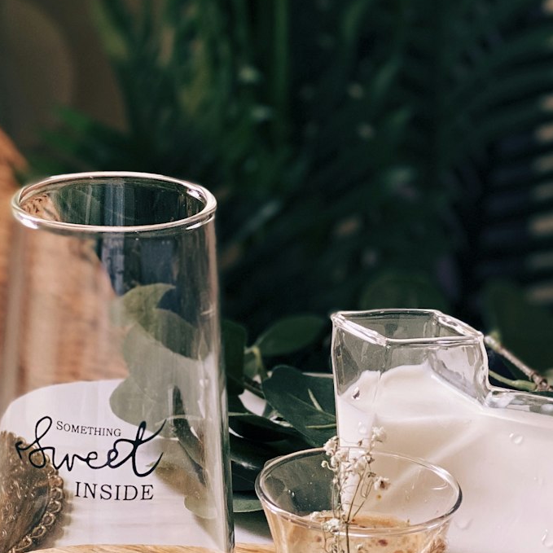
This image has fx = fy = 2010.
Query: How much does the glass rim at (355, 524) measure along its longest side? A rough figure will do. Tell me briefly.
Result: Around 6 centimeters long.
